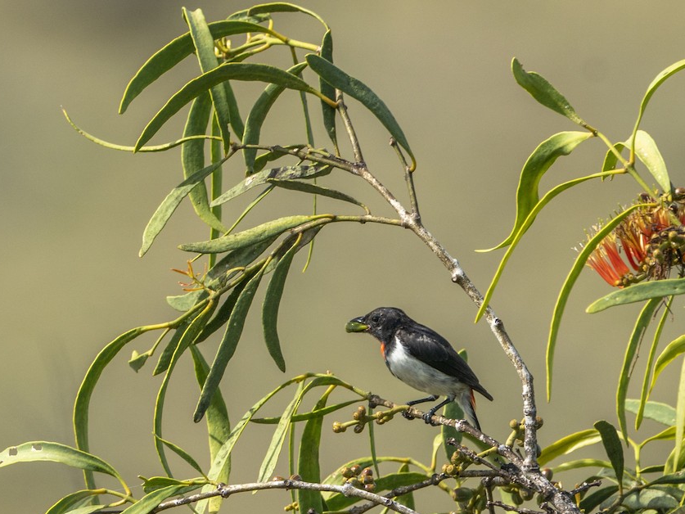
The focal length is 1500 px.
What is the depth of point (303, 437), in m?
0.934
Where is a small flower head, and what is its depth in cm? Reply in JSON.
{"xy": [651, 239], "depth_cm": 79.2}
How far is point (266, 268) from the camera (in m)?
0.921
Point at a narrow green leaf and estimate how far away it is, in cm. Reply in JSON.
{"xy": [567, 290], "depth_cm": 76.8}
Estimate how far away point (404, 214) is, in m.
0.915
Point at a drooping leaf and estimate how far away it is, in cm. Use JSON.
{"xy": [216, 79], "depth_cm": 88.4}
